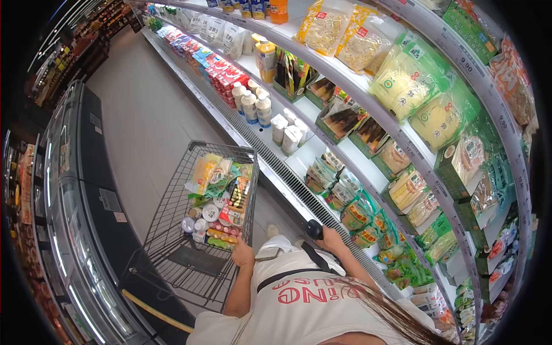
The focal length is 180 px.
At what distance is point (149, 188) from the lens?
4.900 feet

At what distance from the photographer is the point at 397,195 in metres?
0.59

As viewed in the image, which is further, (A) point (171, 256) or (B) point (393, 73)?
(A) point (171, 256)

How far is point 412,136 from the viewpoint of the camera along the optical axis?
34.1cm

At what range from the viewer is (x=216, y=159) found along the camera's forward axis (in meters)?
0.91

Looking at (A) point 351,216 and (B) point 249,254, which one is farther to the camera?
(A) point 351,216

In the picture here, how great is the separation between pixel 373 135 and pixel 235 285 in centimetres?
74.4

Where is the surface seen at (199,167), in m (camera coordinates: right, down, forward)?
(-0.407, -0.034, 0.894)

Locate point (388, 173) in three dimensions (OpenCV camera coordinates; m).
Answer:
(0.470, 0.000, 0.630)

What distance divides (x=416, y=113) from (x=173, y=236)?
3.805 feet

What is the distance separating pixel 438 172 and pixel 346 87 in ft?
1.12

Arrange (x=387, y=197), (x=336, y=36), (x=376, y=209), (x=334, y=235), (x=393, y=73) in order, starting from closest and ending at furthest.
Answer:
(x=393, y=73)
(x=336, y=36)
(x=334, y=235)
(x=387, y=197)
(x=376, y=209)

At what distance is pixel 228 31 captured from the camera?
28.93 inches

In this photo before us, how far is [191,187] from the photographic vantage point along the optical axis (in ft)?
2.83

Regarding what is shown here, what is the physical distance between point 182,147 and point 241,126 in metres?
0.90

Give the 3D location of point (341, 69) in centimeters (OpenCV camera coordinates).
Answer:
(18.1, -28.6, 39.7)

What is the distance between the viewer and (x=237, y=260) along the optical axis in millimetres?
567

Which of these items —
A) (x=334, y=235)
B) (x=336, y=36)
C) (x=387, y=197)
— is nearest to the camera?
(x=336, y=36)

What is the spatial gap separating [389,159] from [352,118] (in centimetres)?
24.6

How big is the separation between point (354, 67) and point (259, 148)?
826 mm

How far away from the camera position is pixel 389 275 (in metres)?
0.82

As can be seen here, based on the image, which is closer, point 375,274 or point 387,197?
point 387,197

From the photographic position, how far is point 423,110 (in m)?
0.30
